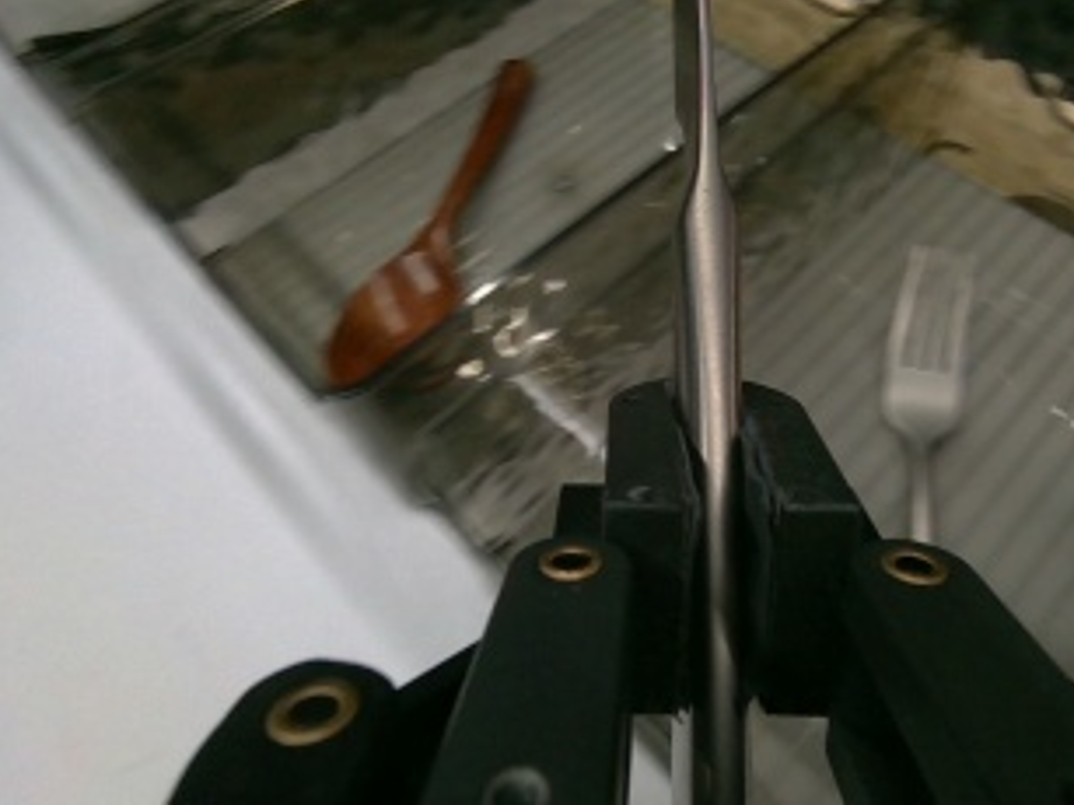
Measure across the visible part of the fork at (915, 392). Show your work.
Real span ≈ 2.6 cm
Edge pixels: (884, 390), (964, 397)
Apparent span = √((964 − 884)² + (397 − 390)²) = 80 px
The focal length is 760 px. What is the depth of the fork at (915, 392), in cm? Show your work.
Depth = focal length × real span / apparent span = 760 × 2.6 / 80 = 24.7 cm
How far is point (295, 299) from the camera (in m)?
0.287
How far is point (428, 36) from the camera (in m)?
0.347
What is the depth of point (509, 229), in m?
0.298
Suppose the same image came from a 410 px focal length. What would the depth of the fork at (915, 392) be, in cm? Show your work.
Depth = focal length × real span / apparent span = 410 × 2.6 / 80 = 13.3 cm
